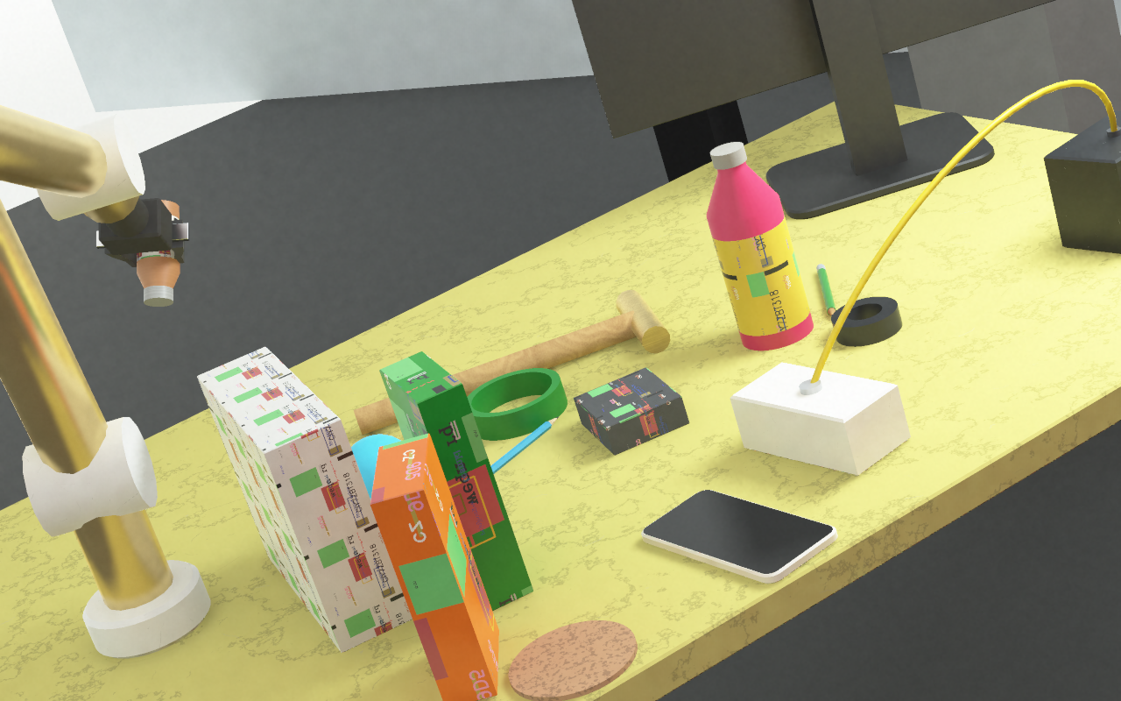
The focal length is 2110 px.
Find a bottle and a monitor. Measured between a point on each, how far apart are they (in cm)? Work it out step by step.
Bottle: pixel (756, 255), depth ~ 184.0 cm
Monitor: pixel (779, 48), depth ~ 215.4 cm
Difference in the image plane ~ 23.1 cm
Depth difference = 215.4 - 184.0 = 31.4 cm
Straight-line distance = sqrt(difference in the image plane**2 + depth difference**2) = sqrt(23.1**2 + 31.4**2) = 39.0 cm
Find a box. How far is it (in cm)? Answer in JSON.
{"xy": [436, 570], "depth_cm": 144.0}
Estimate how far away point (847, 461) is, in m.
1.615
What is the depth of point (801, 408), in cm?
163.5
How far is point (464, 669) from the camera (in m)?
1.470
